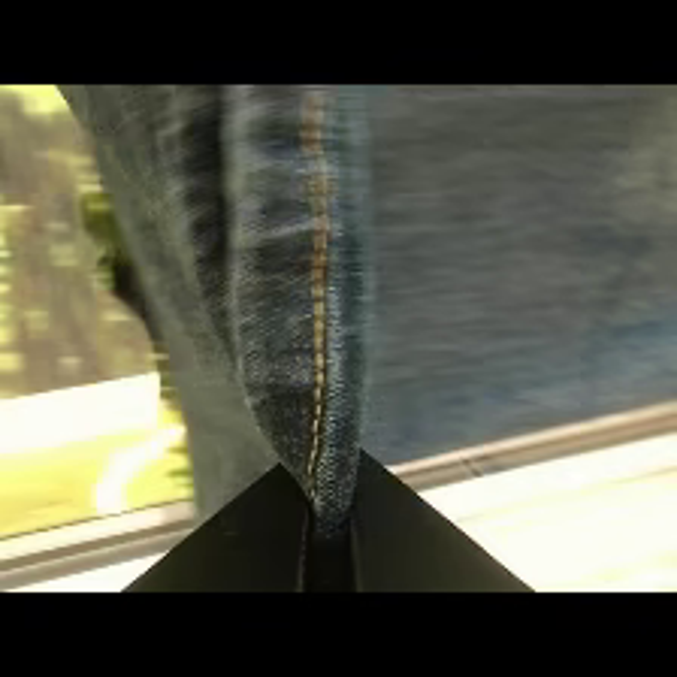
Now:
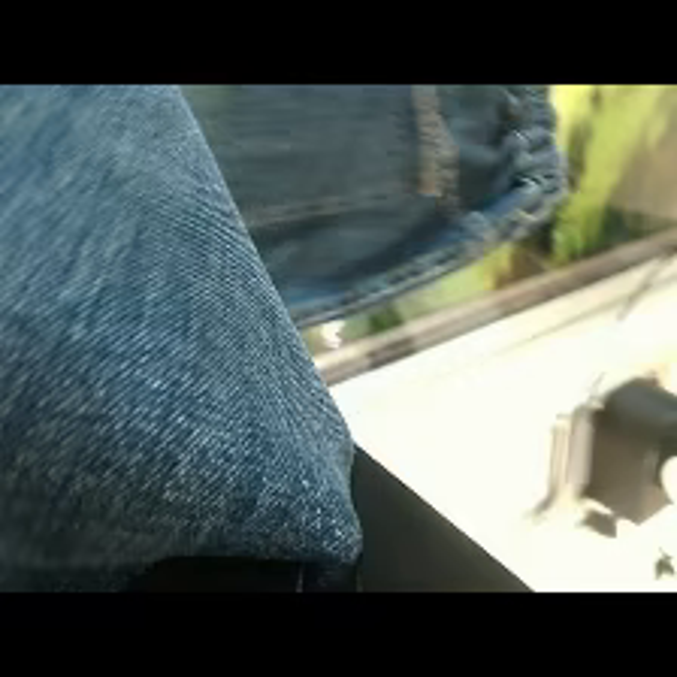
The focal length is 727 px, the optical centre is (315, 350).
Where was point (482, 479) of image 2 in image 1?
out of view
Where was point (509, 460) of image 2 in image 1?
out of view
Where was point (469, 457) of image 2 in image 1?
out of view
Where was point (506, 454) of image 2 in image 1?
out of view
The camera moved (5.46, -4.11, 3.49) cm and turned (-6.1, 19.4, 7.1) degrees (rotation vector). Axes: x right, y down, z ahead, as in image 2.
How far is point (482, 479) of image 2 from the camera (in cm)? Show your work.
Match in image 1: out of view, so can't triangulate
Depth by eye ≈ 67.0 cm
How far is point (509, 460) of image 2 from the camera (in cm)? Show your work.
Match in image 1: out of view, so can't triangulate
Depth by eye ≈ 68.4 cm
